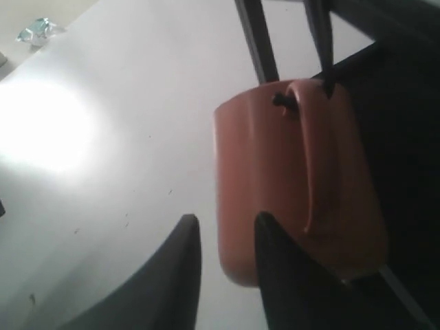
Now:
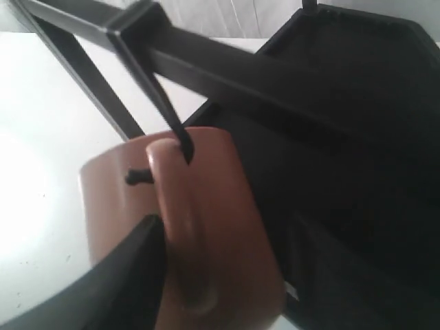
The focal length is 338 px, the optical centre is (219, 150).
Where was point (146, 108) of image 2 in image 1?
[245, 75]
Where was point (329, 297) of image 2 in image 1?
on the gripper
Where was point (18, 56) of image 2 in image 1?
[127, 19]
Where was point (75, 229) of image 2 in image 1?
[174, 174]
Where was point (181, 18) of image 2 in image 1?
out of view
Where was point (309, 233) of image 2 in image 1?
on the gripper
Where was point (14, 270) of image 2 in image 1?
[120, 199]
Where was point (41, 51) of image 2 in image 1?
[148, 16]
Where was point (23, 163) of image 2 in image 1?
[129, 113]
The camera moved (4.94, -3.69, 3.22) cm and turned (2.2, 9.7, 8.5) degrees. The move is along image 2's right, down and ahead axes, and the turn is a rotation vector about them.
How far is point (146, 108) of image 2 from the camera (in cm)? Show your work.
Same point in image 1: (245, 75)
Lens distortion: small
With the camera's turn undone = (245, 75) rotated by (-2.2, -9.7, -8.5) degrees = (177, 89)
Disparity in x = 177 - 146 = 31 px
Pixels from centre = 177 - 219 = -42 px
Depth = (focal length × move right - pixels from centre × move ahead) / disparity = (338 × 4.94 - (-42) × 3.22) / 31 = (1669.72 - (-135.24)) / 31 = 1804.96 / 31 = 58.2 cm
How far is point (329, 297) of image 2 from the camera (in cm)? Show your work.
Same point in image 1: it moves with the camera, so can't triangulate
Estimated depth ≈ 8.0 cm
